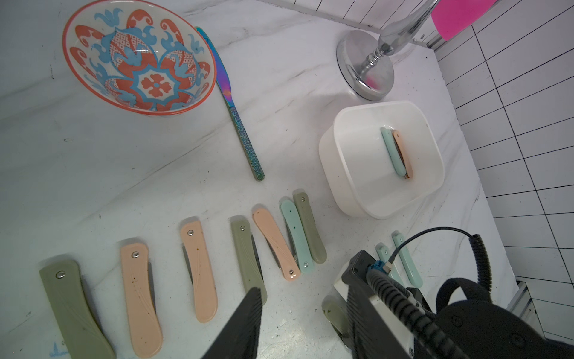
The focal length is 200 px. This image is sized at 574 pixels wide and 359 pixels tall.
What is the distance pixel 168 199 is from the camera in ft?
0.744

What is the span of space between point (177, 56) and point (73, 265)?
230 millimetres

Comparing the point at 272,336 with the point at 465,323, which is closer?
the point at 465,323

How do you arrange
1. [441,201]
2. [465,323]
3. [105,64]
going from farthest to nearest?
[441,201]
[105,64]
[465,323]

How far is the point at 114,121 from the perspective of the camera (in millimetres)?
220

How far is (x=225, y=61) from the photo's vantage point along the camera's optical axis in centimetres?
30.0

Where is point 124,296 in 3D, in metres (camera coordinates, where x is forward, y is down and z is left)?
(0.193, 0.103, 0.166)

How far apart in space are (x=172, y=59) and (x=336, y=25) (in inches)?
13.96

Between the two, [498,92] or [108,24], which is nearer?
[108,24]

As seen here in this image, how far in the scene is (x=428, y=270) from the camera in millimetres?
399

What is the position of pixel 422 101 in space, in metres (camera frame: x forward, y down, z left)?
(0.545, -0.201, -0.339)

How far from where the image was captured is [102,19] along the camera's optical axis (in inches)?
7.75

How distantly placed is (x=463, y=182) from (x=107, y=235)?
2.387ft

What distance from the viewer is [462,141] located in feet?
1.976

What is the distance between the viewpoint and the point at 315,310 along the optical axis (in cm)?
27.6

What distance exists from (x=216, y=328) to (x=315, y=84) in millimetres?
374

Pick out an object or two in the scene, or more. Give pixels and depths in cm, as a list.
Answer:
- rainbow table knife (236, 114): 28.2 cm
- box (335, 173): 29.7 cm
- patterned bowl (140, 59): 23.4 cm

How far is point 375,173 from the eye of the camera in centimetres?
39.0
